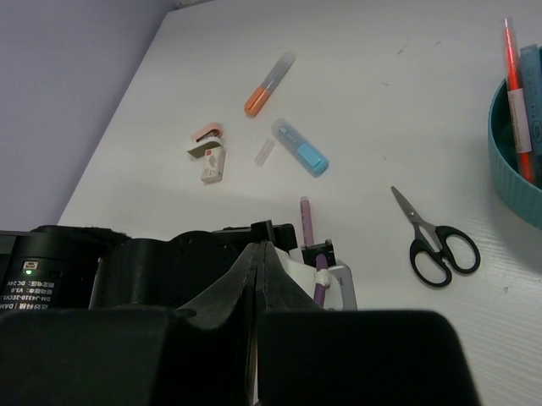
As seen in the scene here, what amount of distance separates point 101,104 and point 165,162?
0.324 meters

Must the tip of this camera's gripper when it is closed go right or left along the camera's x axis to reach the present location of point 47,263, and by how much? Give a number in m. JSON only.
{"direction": "left", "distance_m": 0.134}

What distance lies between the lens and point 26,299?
7.62 inches

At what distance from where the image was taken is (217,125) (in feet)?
1.775

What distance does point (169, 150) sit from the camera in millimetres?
612

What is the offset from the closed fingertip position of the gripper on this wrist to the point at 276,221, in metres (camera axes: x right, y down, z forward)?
(0.010, 0.001, 0.283)

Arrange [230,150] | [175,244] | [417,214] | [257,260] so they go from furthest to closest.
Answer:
[230,150], [417,214], [175,244], [257,260]

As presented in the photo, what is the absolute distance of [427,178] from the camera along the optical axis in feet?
1.154

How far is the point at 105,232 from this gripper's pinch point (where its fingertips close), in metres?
0.149

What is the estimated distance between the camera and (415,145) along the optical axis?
0.371 m

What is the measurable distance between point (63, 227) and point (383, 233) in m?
0.292

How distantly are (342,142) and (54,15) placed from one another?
2.204ft

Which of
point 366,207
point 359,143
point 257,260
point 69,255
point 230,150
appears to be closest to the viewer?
point 257,260

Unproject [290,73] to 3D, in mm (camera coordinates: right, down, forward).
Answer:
(28, -207, 520)

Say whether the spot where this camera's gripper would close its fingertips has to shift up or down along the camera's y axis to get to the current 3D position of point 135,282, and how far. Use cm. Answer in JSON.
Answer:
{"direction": "down", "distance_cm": 2.0}

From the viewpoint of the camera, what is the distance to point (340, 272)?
23.5 cm

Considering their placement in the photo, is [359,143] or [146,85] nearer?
[359,143]

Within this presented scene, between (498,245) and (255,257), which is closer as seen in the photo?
(255,257)

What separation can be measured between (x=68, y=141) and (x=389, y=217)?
2.374 ft

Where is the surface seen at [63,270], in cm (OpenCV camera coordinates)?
(-13.2, 4.1, 20.8)

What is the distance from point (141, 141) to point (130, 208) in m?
0.151

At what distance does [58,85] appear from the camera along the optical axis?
2.335 ft

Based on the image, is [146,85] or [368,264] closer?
[368,264]

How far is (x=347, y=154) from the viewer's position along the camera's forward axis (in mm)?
413

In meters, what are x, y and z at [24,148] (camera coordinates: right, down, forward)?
(-0.516, -0.119, 0.689)

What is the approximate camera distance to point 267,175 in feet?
1.537

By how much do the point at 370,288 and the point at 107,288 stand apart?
24.7 cm
